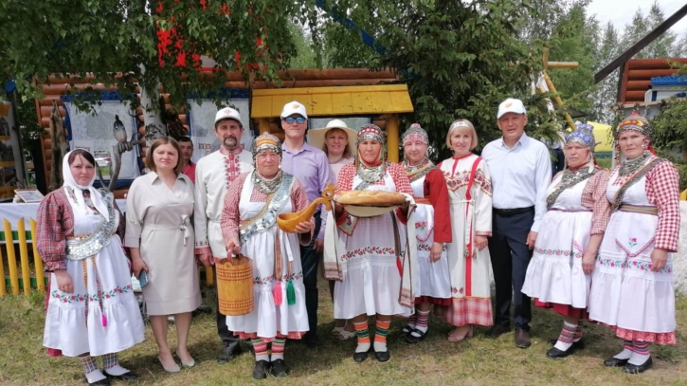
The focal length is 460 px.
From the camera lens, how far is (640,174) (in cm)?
332

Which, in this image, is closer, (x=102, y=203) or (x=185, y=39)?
(x=102, y=203)

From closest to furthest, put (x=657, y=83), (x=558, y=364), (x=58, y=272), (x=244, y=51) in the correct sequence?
(x=58, y=272)
(x=558, y=364)
(x=244, y=51)
(x=657, y=83)

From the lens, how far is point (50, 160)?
8.84 meters

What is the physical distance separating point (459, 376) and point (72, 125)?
7404 mm

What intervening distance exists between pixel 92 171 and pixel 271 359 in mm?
1981

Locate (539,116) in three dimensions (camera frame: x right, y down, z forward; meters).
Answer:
(2.63, -1.03, 6.11)

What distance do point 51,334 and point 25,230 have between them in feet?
10.5

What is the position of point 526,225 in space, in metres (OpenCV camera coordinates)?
(1.57, 0.28, 3.92)

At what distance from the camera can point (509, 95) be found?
612 centimetres

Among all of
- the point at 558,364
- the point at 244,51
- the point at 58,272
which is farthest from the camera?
the point at 244,51

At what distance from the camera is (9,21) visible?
155 inches

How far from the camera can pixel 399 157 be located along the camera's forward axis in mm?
7082

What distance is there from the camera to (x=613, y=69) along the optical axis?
41.2ft

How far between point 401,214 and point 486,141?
11.2 ft

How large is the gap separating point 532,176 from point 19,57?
15.2 ft

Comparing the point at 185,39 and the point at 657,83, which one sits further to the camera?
the point at 657,83

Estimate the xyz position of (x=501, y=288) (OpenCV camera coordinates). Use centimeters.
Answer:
(145, 88, 419)

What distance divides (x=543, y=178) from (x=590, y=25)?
30577 millimetres

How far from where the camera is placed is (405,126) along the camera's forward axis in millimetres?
6718

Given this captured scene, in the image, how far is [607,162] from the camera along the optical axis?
1973 cm

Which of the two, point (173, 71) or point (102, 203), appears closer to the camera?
point (102, 203)

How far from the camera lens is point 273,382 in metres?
3.47
